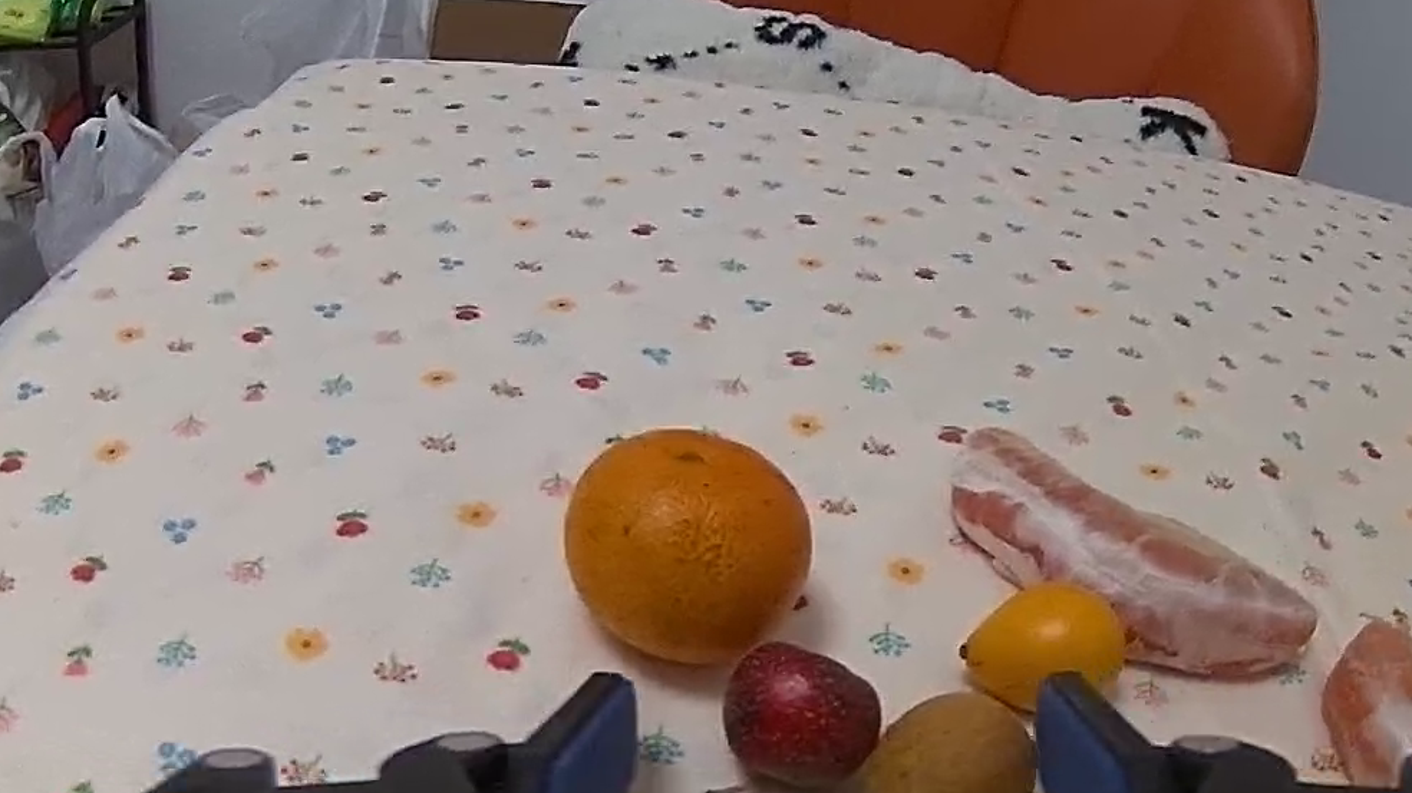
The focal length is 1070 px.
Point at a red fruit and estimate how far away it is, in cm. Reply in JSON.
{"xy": [804, 719], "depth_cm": 15.8}
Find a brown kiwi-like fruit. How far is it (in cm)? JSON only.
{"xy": [950, 772], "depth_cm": 15.7}
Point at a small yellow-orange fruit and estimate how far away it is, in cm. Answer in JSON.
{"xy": [1048, 640], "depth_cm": 18.6}
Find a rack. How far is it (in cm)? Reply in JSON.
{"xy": [142, 53], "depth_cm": 138.9}
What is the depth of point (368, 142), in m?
0.342
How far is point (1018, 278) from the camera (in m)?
0.341
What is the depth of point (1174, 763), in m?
0.108
